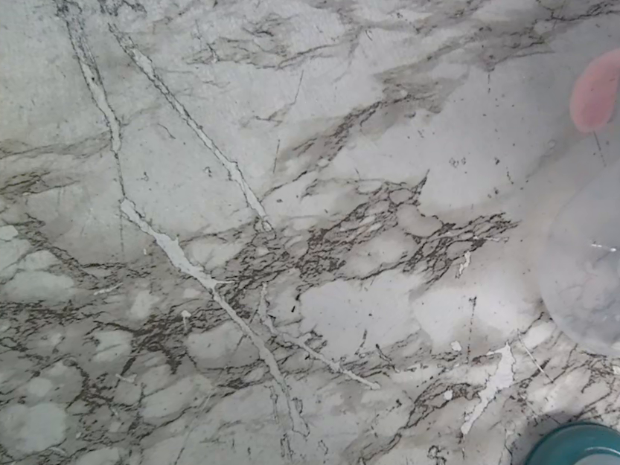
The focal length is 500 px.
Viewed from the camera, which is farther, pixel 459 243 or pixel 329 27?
pixel 329 27

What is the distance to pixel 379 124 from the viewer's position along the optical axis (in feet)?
0.946

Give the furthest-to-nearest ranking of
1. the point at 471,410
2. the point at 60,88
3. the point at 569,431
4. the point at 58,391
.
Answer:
the point at 60,88 > the point at 58,391 > the point at 471,410 > the point at 569,431

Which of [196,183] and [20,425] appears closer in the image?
[20,425]

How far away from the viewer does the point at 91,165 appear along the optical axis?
0.968 ft

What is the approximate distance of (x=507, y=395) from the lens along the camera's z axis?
219mm

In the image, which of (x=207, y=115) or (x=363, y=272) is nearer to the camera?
(x=363, y=272)

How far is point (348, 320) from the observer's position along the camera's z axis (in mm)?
244

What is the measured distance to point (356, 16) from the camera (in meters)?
0.322

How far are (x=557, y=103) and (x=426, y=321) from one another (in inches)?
5.86

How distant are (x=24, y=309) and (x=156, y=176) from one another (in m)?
0.087

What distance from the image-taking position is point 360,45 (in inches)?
12.30

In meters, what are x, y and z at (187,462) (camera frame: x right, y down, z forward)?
(-0.053, 0.097, 0.226)

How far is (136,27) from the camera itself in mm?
332

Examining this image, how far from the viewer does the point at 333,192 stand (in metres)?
0.274

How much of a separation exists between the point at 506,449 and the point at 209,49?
0.869ft

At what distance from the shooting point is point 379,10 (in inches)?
12.69

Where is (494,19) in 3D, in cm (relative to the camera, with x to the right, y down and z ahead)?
(11.7, -12.3, 31.1)

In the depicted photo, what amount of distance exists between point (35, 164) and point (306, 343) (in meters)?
0.172

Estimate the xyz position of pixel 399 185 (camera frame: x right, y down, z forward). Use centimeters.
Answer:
(5.1, -2.3, 27.1)

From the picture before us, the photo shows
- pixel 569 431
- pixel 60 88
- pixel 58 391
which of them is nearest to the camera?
pixel 569 431

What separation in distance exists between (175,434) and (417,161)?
177mm

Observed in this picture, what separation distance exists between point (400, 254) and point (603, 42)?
0.187m
